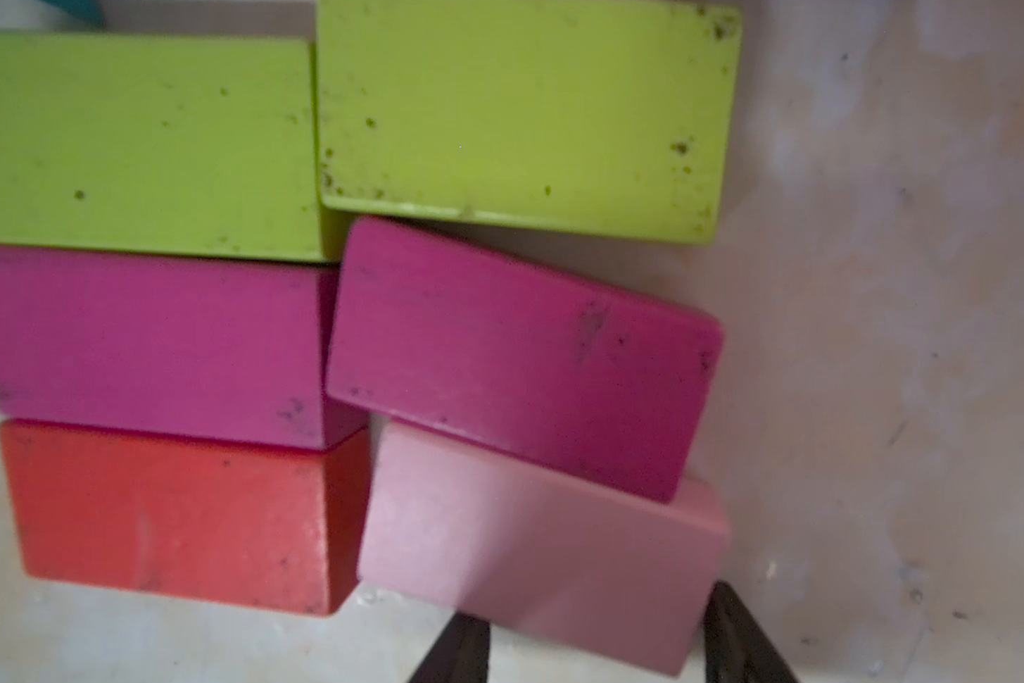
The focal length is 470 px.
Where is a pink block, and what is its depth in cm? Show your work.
Position in the image: (542, 546)
Endpoints: (367, 516), (713, 583)
Span in pixels = √((713 − 367)² + (583 − 516)²) = 352 px
Real span ≈ 6.0 cm
Distance from the camera = focal length × real span / span in pixels = 470 × 6.0 / 352 = 8.0 cm
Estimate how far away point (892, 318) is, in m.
0.085
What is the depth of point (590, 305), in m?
0.073
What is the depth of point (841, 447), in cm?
9.0
